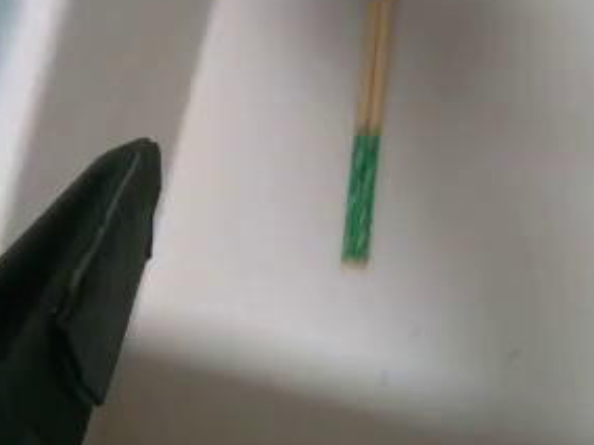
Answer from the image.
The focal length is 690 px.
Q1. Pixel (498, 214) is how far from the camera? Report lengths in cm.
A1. 37.0

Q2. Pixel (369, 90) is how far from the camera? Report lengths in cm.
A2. 37.9

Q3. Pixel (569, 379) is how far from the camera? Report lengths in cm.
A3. 36.4

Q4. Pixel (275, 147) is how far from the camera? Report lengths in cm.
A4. 39.4

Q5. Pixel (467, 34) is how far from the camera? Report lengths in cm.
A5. 36.8

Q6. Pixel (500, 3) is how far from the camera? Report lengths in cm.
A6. 36.3

